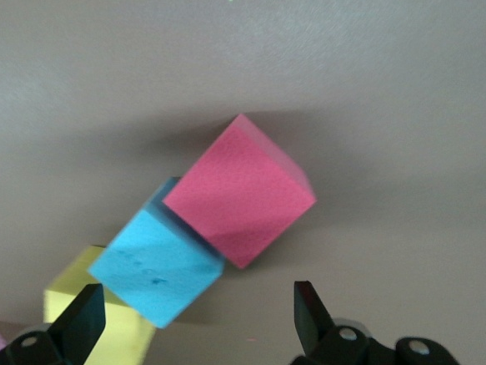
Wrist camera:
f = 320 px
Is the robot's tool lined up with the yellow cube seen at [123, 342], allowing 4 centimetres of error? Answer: no
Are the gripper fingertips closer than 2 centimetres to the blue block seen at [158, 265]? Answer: no
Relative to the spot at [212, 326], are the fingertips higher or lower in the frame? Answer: higher
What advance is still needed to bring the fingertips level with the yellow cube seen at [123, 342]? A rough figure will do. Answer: about 0.04 metres
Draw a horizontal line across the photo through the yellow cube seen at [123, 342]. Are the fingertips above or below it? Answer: above
